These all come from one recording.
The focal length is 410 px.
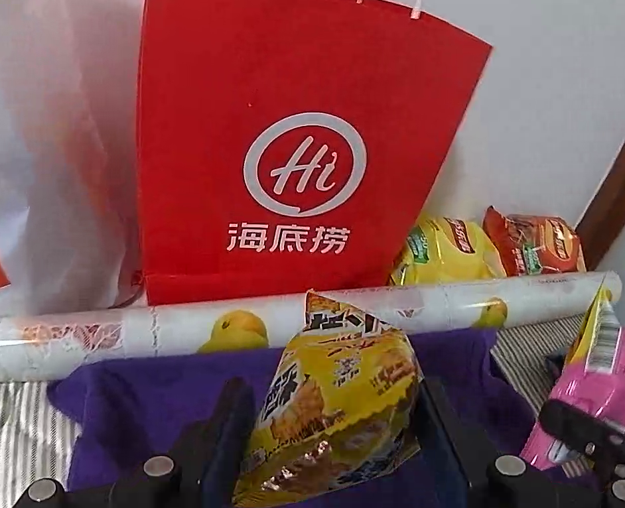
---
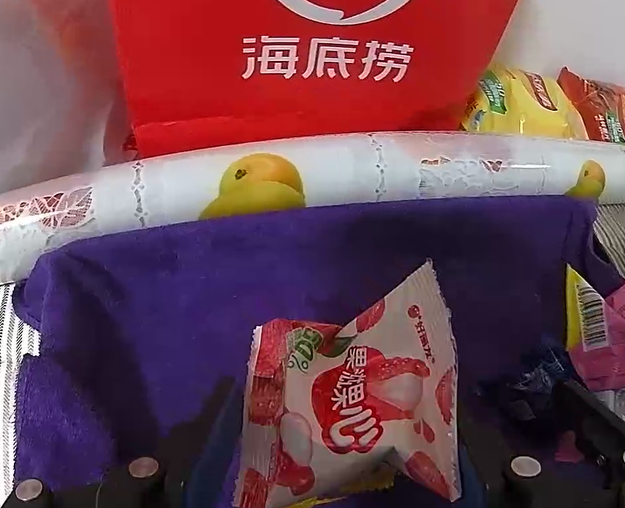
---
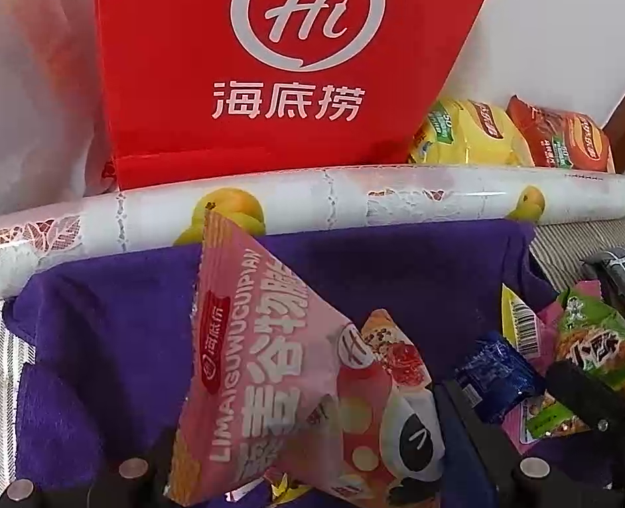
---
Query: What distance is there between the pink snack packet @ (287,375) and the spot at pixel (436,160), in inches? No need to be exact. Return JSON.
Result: {"estimate_in": 12}
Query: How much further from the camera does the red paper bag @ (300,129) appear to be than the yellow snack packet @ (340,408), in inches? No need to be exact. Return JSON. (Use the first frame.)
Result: {"estimate_in": 6}
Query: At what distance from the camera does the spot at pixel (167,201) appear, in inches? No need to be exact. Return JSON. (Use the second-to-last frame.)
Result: {"estimate_in": 7}
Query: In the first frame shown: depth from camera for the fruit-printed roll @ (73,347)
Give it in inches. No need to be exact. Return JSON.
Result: {"estimate_in": 9}
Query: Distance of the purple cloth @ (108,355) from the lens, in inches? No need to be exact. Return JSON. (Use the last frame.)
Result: {"estimate_in": 8}
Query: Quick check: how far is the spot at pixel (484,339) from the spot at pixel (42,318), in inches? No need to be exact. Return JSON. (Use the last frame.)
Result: {"estimate_in": 9}
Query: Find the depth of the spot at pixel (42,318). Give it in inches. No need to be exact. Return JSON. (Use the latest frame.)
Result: {"estimate_in": 7}
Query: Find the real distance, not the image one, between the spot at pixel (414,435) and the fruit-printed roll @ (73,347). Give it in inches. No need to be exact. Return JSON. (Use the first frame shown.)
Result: {"estimate_in": 9}
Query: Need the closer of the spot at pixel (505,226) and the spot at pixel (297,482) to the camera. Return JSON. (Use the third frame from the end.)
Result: {"estimate": "spot at pixel (297,482)"}
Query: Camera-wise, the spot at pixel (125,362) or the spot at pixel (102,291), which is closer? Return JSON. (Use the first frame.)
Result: {"estimate": "spot at pixel (125,362)"}
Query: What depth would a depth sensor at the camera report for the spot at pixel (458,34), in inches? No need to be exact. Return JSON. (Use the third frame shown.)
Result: {"estimate_in": 9}
